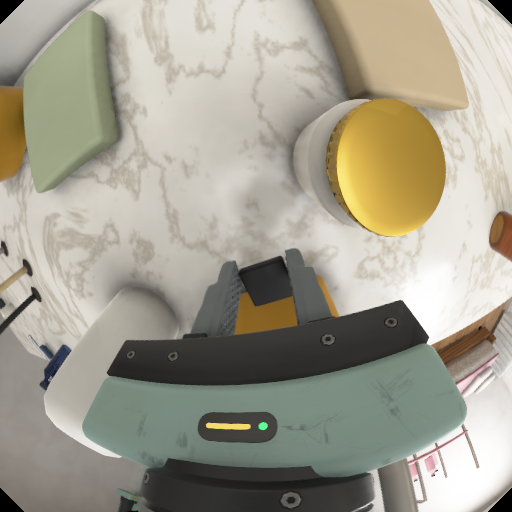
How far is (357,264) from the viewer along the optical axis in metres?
0.238

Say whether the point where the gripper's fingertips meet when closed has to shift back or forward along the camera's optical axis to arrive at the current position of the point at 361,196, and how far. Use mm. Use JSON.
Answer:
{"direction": "back", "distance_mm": 55}

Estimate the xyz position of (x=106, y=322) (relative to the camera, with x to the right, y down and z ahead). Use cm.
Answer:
(-17.6, 7.8, 19.2)

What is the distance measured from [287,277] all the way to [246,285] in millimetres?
31

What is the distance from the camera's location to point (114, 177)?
0.648 feet

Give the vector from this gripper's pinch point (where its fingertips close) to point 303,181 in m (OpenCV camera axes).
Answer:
(0.033, -0.068, 0.005)

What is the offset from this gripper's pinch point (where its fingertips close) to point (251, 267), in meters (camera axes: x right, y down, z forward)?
(-0.008, 0.000, -0.005)

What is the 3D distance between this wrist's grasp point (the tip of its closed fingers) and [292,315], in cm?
6.7

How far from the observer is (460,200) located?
187mm

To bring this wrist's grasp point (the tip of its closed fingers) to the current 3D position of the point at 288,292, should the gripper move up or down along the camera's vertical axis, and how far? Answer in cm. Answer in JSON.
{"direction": "down", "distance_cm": 2.0}

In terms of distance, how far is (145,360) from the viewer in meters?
0.061

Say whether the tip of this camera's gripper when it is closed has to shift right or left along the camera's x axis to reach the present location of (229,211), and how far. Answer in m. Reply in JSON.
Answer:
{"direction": "left", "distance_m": 0.033}

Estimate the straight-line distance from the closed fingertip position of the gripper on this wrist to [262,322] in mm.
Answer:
71

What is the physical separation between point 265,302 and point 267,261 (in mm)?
34

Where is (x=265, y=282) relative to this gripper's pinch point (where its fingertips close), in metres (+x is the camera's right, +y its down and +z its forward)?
(0.002, 0.011, -0.003)

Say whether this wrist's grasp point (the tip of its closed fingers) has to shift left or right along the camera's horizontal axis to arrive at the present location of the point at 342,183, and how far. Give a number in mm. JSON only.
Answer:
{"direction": "right", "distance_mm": 39}

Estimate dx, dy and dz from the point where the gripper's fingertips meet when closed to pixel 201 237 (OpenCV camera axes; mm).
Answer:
(-67, -29, 77)

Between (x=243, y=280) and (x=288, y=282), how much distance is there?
3.3cm

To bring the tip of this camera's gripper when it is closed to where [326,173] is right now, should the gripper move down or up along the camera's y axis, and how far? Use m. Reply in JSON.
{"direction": "up", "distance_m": 0.057}

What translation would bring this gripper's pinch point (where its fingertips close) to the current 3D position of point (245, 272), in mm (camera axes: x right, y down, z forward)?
(-12, 4, -6)
